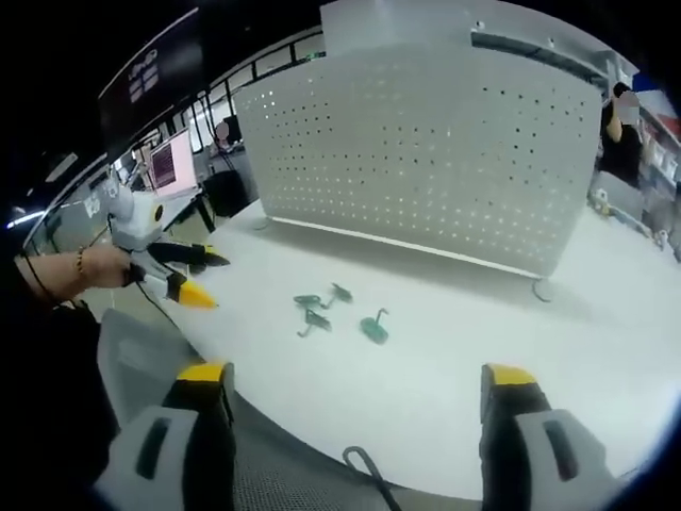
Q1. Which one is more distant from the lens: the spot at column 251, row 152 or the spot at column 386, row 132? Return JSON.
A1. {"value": "spot at column 251, row 152"}

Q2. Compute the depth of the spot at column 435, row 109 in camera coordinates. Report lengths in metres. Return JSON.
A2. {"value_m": 0.252}

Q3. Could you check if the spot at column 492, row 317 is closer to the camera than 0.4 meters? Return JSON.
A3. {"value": true}

